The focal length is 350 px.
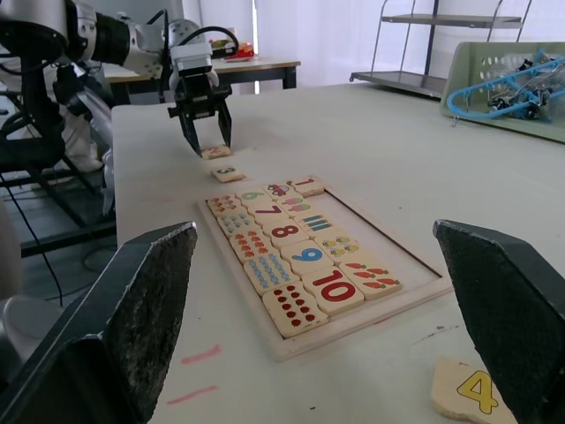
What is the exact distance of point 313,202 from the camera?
0.327 meters

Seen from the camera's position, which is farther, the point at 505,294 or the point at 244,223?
the point at 244,223

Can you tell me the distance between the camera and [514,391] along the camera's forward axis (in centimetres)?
6.9

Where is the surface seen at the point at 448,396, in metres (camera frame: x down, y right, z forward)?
(0.082, 0.075, 0.151)

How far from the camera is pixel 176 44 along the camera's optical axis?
445 millimetres

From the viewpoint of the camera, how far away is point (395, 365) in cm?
17.1

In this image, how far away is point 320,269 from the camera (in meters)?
0.232

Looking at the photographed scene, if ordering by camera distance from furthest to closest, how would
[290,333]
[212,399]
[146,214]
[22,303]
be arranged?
1. [22,303]
2. [146,214]
3. [290,333]
4. [212,399]

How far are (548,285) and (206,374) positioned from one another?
0.155 m

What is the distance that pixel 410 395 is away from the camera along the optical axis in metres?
0.157

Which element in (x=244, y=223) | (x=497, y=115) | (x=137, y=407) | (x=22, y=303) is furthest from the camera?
(x=497, y=115)

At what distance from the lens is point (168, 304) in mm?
79

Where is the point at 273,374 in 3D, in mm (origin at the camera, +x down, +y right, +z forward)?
(81, -3, 170)

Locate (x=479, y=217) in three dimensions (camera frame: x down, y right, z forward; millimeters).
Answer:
(6, 169, 289)

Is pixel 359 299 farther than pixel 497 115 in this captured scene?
No

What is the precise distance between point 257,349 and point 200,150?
0.337 m

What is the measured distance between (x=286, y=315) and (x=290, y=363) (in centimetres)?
2.9

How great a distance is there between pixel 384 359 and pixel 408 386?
0.017 metres

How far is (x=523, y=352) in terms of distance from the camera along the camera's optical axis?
0.066 metres

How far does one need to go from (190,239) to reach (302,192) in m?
0.244

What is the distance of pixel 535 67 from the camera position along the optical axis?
544mm

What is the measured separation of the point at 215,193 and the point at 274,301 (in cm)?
17.9
